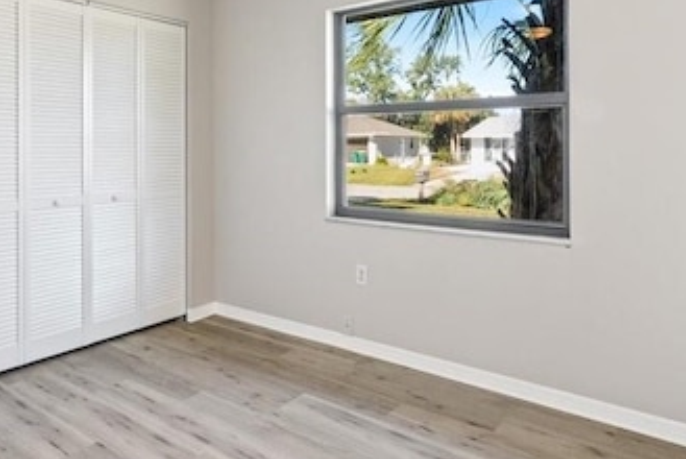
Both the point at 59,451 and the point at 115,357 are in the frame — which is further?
the point at 115,357

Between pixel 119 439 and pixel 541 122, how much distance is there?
2489 millimetres

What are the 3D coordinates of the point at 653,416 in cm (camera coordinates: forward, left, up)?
(273, -131, -78)

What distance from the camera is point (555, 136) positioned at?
291 cm

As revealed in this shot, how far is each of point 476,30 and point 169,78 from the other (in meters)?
2.04

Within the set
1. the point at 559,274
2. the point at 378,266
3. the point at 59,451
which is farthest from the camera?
the point at 378,266

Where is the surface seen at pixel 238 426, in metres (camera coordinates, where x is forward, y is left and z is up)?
(2.62, 0.49, -0.87)

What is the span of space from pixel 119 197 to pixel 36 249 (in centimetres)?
62

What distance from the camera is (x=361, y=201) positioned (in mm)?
3622

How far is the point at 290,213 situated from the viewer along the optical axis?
3756 millimetres

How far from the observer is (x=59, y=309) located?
3.23 m

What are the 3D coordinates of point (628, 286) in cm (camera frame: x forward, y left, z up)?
(271, -124, -23)

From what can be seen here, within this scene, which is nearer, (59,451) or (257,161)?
(59,451)

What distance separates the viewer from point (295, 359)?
11.2 feet

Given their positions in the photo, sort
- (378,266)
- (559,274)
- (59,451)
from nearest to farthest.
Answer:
(59,451) < (559,274) < (378,266)

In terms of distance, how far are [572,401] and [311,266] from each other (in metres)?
1.60

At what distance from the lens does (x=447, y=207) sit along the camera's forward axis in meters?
3.31

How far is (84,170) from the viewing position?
3254 millimetres

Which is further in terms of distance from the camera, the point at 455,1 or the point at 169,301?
the point at 169,301

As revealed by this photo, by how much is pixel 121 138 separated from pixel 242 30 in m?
1.17

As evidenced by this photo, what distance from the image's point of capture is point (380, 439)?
8.53ft

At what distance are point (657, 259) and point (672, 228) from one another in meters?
0.15

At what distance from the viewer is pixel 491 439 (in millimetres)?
2645
